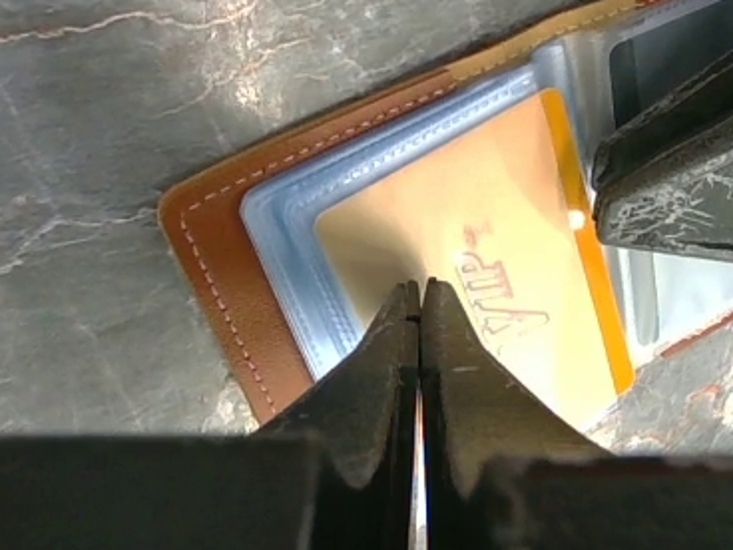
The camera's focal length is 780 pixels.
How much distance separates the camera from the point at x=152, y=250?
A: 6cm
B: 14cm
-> B
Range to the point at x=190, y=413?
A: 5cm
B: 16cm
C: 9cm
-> B
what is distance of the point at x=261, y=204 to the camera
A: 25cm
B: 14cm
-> B
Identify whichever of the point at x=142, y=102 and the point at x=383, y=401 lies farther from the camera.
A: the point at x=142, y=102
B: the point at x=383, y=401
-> A
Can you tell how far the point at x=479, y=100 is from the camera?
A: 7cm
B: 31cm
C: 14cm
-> C
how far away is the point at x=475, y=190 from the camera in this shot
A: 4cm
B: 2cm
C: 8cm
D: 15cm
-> D
